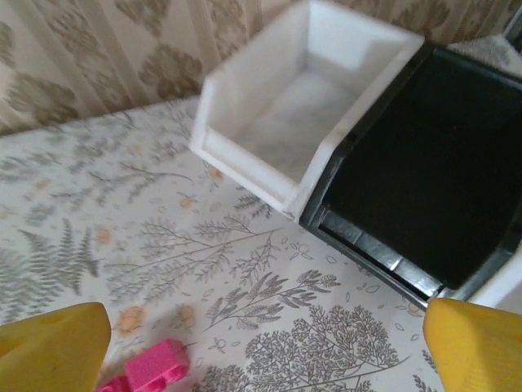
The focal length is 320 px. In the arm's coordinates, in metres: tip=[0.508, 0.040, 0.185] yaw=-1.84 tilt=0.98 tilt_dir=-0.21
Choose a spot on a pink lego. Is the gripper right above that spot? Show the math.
Pink lego: pixel (155, 365)
Where the gripper would land: (285, 357)
Offset right in the picture ≈ -0.085 m
Offset up in the picture ≈ -0.006 m
Picture right, in the arm's axes = (cos(yaw), sin(yaw)) = (cos(-1.84), sin(-1.84)) = (-0.266, -0.964)
Picture up, in the arm's axes = (-sin(yaw), cos(yaw)) = (0.964, -0.266)
Move = offset right × picture right + offset up × picture up = -0.085 × (-0.266, -0.964) + (-0.006) × (0.964, -0.266) = (0.017, 0.084) m
Goal = tip + move = (0.508, 0.040) + (0.017, 0.084) = (0.525, 0.124) m
Distance to move = √(0.017² + 0.084²) = 0.086 m
Lined up (within 0.02 m)? 0.086 ≥ 0.02, so no
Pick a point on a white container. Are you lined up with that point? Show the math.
White container: pixel (245, 167)
Where the gripper would land: (285, 357)
Offset right in the picture ≈ -0.026 m
Offset up in the picture ≈ 0.139 m
Picture right, in the arm's axes = (cos(yaw), sin(yaw)) = (cos(-1.84), sin(-1.84)) = (-0.266, -0.964)
Picture up, in the arm's axes = (-sin(yaw), cos(yaw)) = (0.964, -0.266)
Move = offset right × picture right + offset up × picture up = -0.026 × (-0.266, -0.964) + 0.139 × (0.964, -0.266) = (0.141, -0.012) m
Goal = tip + move = (0.508, 0.040) + (0.141, -0.012) = (0.649, 0.028) m
Distance to move = √(0.141² + (-0.012)²) = 0.142 m
Lined up (within 0.02 m)? 0.142 ≥ 0.02, so no
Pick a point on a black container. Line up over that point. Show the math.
Black container: pixel (367, 245)
Where the gripper would land: (285, 357)
Offset right in the picture ≈ 0.062 m
Offset up in the picture ≈ 0.068 m
Picture right, in the arm's axes = (cos(yaw), sin(yaw)) = (cos(-1.84), sin(-1.84)) = (-0.266, -0.964)
Picture up, in the arm's axes = (-sin(yaw), cos(yaw)) = (0.964, -0.266)
Move = offset right × picture right + offset up × picture up = 0.062 × (-0.266, -0.964) + 0.068 × (0.964, -0.266) = (0.049, -0.078) m
Goal = tip + move = (0.508, 0.040) + (0.049, -0.078) = (0.557, -0.038) m
Distance to move = √(0.049² + (-0.078)²) = 0.092 m
Lined up before moving (within 0.02 m)? 0.092 ≥ 0.02, so no
